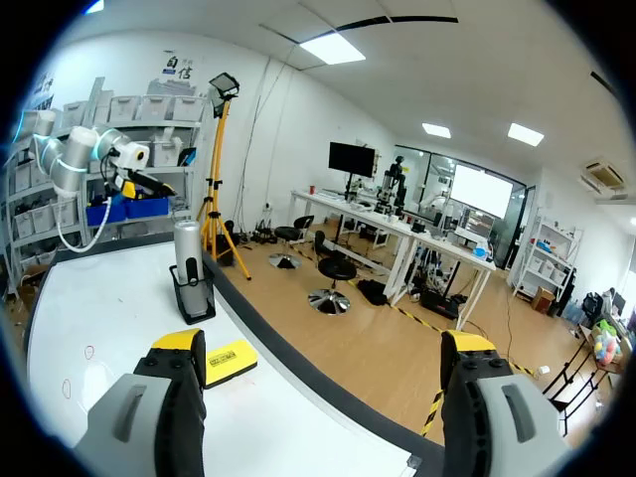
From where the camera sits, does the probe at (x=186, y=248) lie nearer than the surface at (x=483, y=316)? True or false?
true

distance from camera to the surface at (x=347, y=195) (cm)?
270.1 cm

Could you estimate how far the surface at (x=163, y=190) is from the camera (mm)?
396 mm

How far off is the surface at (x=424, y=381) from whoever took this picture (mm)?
1071 mm

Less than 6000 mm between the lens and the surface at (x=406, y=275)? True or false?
true

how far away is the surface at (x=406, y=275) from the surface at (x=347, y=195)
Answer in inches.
50.9 in

